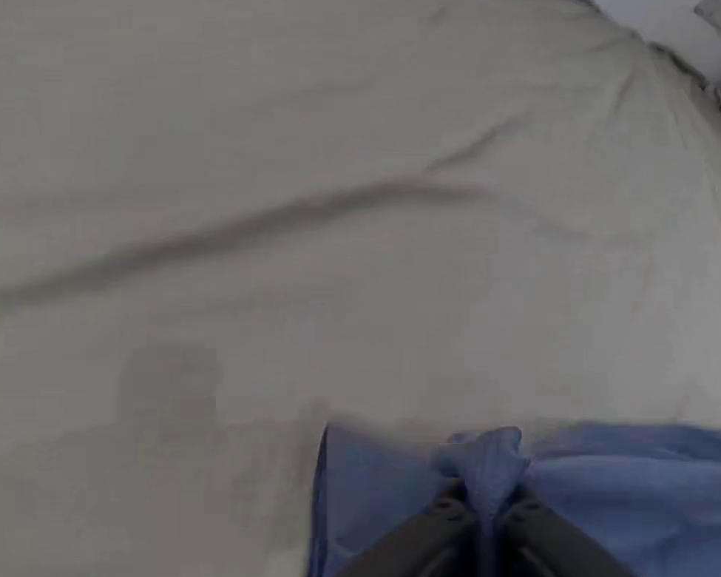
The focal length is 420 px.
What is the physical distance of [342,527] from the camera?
0.182 meters

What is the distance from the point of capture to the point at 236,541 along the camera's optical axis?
0.173 m

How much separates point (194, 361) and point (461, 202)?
0.223 m

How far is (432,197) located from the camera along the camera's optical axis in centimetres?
31.2

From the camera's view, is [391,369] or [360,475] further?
[391,369]

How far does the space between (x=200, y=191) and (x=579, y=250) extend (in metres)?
0.307

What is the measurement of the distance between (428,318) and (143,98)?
0.270m

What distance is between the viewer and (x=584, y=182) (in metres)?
0.393

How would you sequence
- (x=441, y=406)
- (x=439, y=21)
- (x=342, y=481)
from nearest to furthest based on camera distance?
(x=342, y=481) < (x=441, y=406) < (x=439, y=21)

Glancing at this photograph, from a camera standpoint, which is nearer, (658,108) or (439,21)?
(439,21)

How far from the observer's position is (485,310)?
0.274 m

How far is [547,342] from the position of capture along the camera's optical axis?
27.5 centimetres

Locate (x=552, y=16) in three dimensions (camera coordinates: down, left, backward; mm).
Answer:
(-560, -343, -672)

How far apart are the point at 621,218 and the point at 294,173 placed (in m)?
0.338

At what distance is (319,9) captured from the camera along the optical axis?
408mm

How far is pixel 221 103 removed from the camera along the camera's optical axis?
0.300 meters

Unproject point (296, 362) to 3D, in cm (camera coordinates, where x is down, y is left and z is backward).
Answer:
(3.9, 3.5, -22.5)

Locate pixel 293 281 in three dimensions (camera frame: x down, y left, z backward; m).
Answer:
(-0.004, 0.039, -0.247)

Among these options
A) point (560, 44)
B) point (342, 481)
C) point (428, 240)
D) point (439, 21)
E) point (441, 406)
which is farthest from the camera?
point (560, 44)

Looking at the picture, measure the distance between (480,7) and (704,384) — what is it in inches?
24.67

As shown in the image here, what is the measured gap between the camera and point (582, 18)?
2.514 ft

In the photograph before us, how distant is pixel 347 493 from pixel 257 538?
0.050 metres
